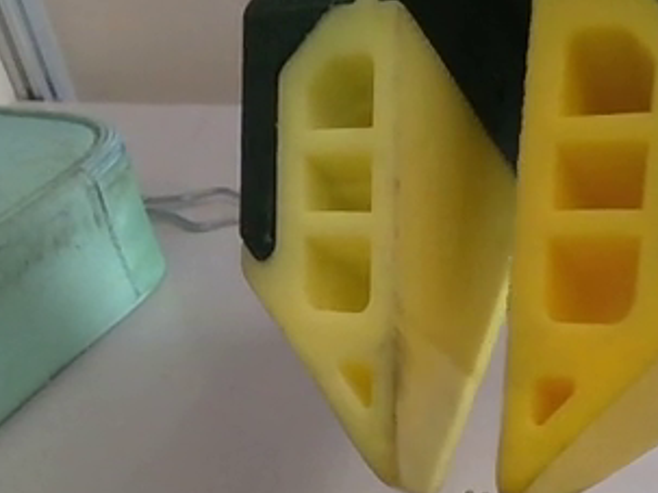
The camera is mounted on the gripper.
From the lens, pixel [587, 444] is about 94mm away.
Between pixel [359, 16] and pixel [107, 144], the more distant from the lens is pixel [107, 144].
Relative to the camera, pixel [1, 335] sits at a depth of 415mm.
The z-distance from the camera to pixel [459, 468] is 348mm.
